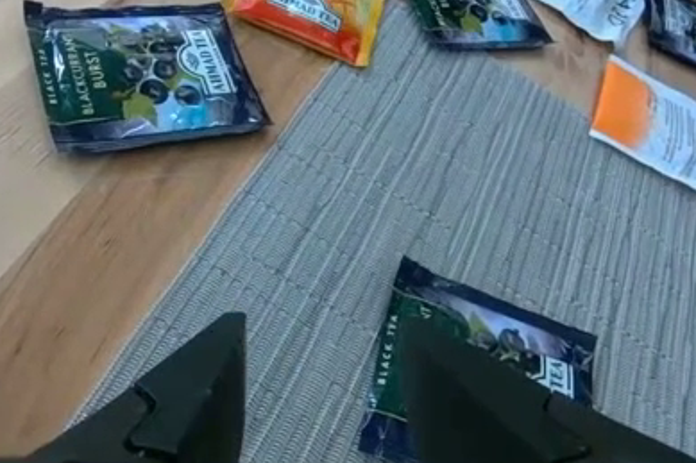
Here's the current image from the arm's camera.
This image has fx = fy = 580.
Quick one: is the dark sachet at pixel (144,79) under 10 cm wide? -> Yes
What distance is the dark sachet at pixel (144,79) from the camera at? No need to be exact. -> Around 20 cm.
